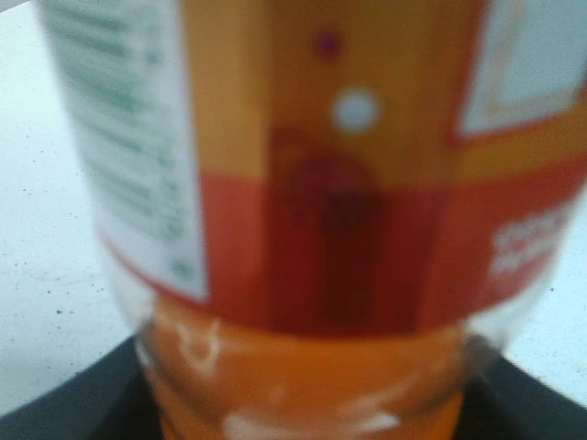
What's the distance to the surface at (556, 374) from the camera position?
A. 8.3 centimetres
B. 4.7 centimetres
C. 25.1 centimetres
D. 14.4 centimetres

D

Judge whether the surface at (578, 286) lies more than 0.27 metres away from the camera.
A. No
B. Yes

A

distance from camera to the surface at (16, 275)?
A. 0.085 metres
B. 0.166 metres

B

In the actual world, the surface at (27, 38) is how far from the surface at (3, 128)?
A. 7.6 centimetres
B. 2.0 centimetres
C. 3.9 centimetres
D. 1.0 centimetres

A

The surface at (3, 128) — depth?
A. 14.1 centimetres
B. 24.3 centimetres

B

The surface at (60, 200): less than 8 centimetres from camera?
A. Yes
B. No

B

